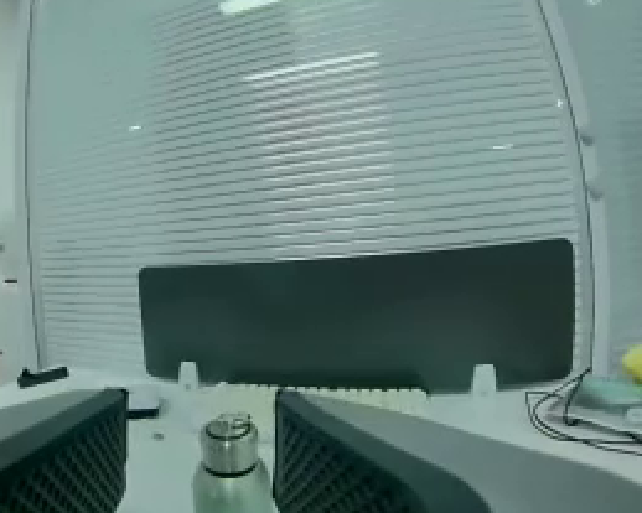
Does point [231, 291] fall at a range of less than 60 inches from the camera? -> Yep
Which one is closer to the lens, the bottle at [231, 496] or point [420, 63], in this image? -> bottle at [231, 496]
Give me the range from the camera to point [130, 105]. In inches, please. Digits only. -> 28
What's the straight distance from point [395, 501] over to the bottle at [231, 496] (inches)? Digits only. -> 11
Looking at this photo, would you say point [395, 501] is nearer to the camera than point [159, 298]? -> Yep
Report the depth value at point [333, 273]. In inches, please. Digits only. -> 26
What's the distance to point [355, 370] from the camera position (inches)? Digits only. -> 26
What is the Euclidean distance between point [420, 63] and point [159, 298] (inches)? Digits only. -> 26
